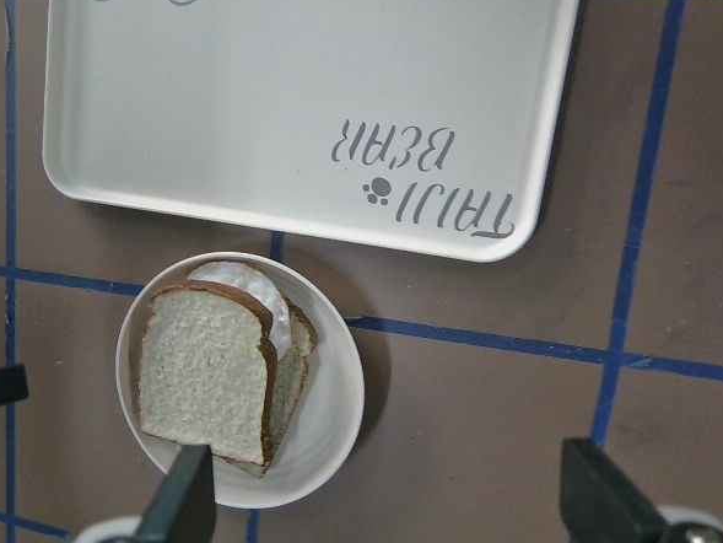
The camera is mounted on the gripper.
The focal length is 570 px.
- left or right from the fingertips to the plate seen at x=320, y=435: left
- fingers to the plate seen at x=320, y=435 forward along the gripper's pointing direction: 267 mm
